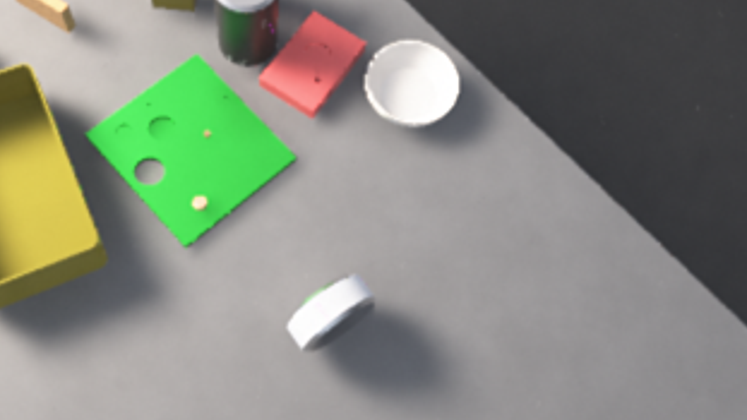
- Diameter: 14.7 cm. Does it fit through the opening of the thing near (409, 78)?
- No.
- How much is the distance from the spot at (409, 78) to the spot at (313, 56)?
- About 11.0 cm.
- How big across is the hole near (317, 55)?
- About 3.1 cm.
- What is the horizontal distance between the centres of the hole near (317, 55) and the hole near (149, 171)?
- About 22.2 cm.
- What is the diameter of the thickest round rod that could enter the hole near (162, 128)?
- About 2.9 cm.
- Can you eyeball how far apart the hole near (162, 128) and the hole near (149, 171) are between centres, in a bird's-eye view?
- About 5.1 cm.
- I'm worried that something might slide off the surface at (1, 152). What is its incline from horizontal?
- About 0°.
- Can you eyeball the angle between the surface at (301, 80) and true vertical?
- About 89°.
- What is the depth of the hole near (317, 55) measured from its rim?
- About 0.4 cm.
